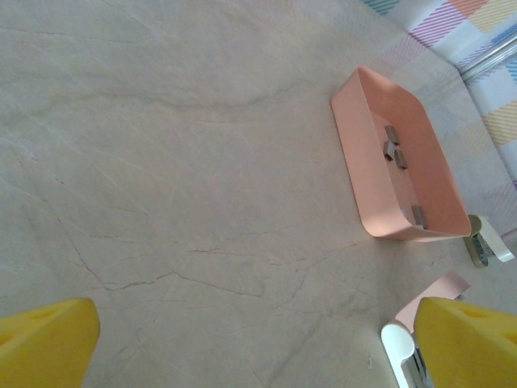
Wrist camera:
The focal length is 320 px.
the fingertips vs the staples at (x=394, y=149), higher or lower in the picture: Lower
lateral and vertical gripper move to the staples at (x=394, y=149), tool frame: Right by 168 mm, down by 45 mm
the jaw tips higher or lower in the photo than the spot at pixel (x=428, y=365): Higher
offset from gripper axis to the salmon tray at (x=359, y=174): Right by 100 mm, down by 42 mm
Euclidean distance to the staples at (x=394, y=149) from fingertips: 343 mm
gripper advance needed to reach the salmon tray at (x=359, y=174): 211 mm
